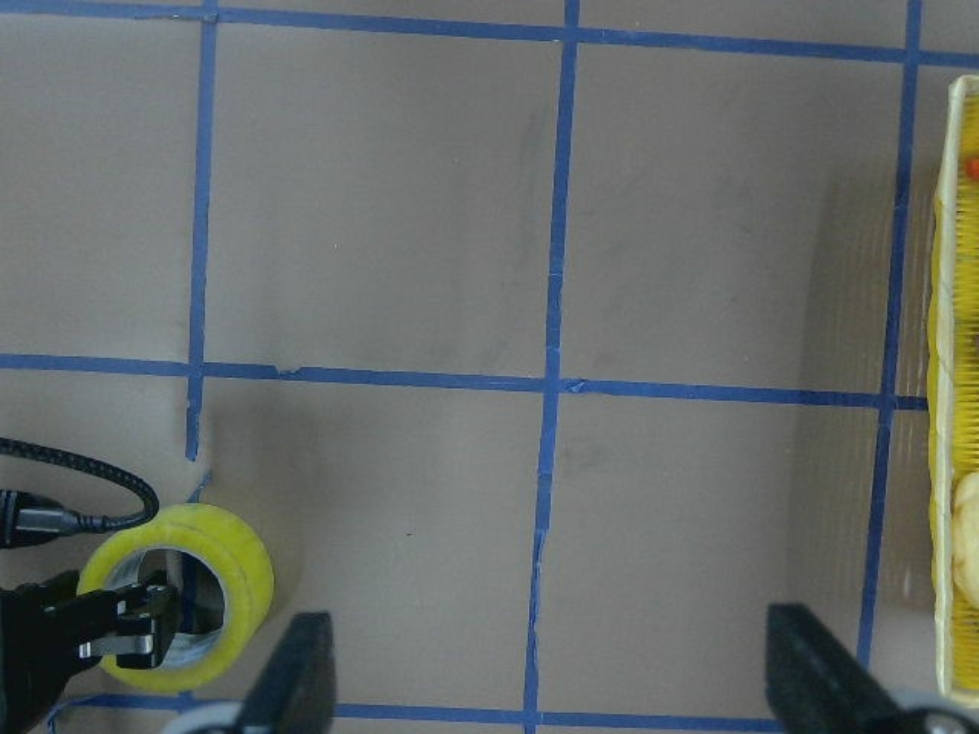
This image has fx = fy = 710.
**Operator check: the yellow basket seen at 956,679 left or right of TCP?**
right

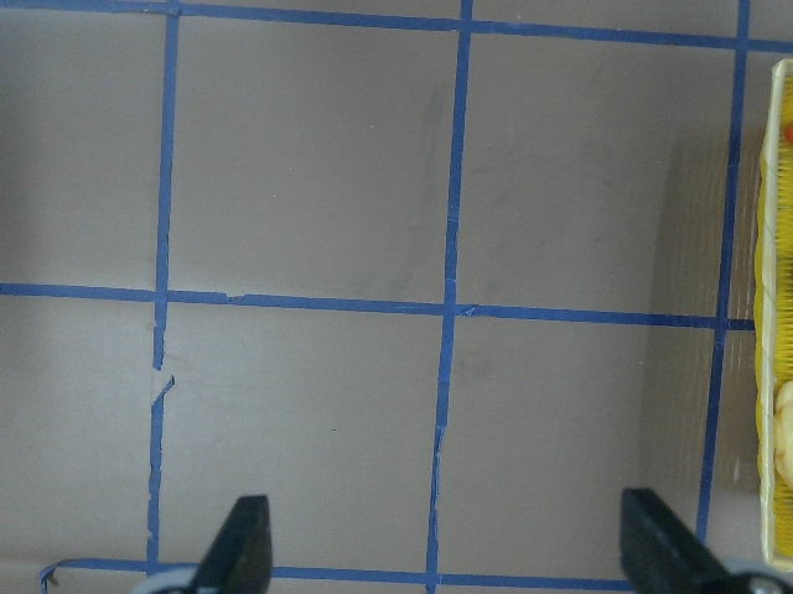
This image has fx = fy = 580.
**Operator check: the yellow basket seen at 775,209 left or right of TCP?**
right

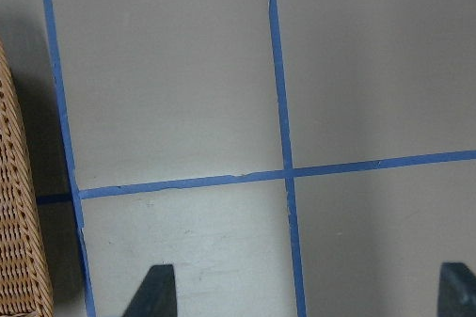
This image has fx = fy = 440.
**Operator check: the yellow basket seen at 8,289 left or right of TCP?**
left

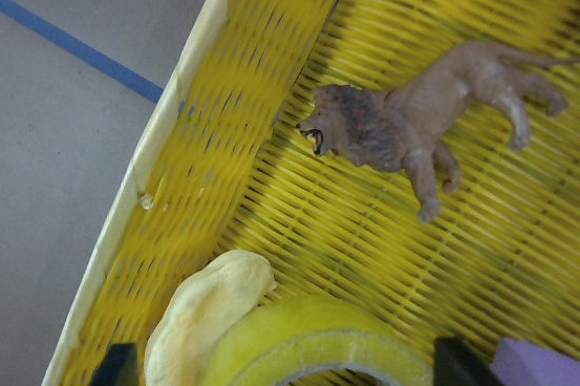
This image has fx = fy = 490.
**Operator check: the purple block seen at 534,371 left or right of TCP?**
right

